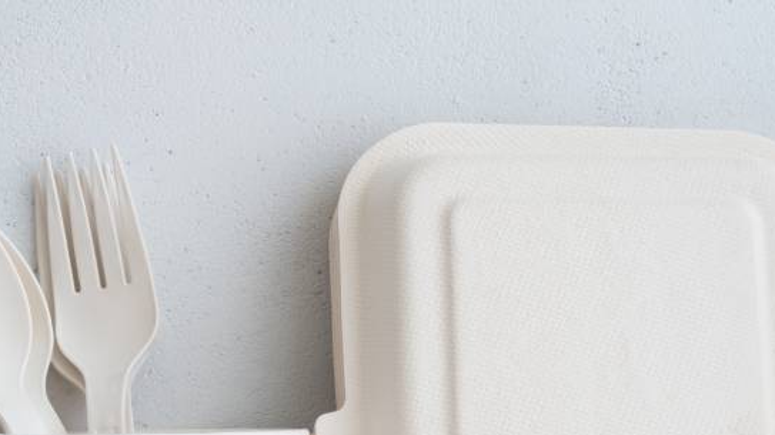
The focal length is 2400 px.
From this photo, how wide is the disposable fork at <96, 281>?
30 millimeters
